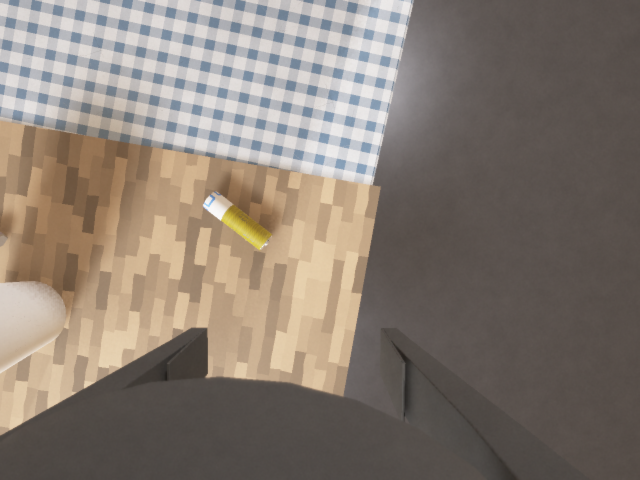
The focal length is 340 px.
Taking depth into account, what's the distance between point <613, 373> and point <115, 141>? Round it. Looks like 151 centimetres.
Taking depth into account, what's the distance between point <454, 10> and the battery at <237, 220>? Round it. Looks like 118 centimetres.
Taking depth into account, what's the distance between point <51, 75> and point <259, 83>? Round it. Looks like 15 centimetres.
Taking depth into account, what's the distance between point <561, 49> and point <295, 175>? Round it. Looks like 126 centimetres.
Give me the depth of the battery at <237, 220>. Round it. Roughly 24 centimetres from the viewpoint.
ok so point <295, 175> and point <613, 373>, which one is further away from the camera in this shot Probably point <613, 373>.
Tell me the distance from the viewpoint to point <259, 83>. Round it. The depth is 25 centimetres.
